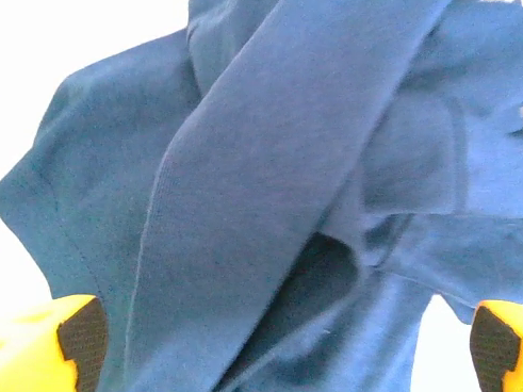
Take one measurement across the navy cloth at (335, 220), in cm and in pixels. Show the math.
True size ≈ 16.1 cm
Edges: (188, 24), (417, 328)
Size in the image = √((417 - 188)² + (328 - 24)²) = 381 px
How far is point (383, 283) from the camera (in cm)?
16.5
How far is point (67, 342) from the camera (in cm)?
8.0
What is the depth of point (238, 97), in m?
0.123
